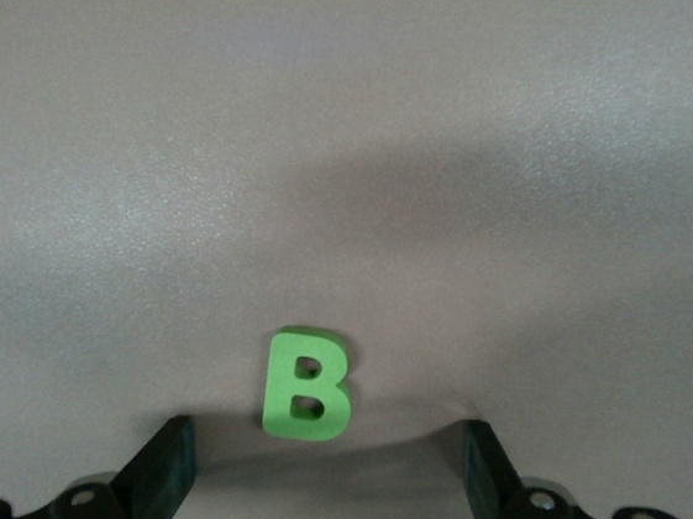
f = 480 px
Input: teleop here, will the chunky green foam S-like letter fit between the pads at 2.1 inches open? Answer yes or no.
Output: yes
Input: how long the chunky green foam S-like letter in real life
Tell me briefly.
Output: Measured end to end, the chunky green foam S-like letter is approximately 1.2 inches.
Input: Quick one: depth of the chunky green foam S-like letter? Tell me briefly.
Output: The camera is separated from the chunky green foam S-like letter by 5.5 inches.
